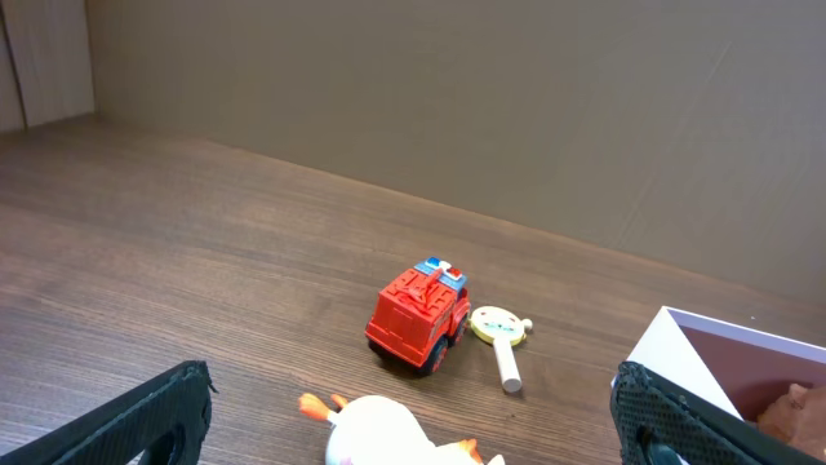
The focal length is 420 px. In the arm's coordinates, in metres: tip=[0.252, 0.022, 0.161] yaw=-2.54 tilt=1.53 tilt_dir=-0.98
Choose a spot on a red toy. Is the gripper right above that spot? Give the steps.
Red toy: at (422, 308)
Where the gripper would land: below the picture
Error right in the picture ≈ 0.033 m
Error up in the picture ≈ 0.169 m
Picture right, in the arm's axes = (cos(yaw), sin(yaw)) = (cos(-2.54), sin(-2.54)) = (-0.824, -0.566)
Picture up, in the arm's axes = (-sin(yaw), cos(yaw)) = (0.566, -0.824)
Move = error right · picture right + error up · picture up = 0.033 · (-0.824, -0.566) + 0.169 · (0.566, -0.824) = (0.068, -0.158) m
Goal = tip + move = (0.252, 0.022) + (0.068, -0.158) = (0.320, -0.136) m
Length of the move = √(0.068² + (-0.158)²) = 0.172 m
Lined up (within 0.02 m)? 0.172 ≥ 0.02, so no
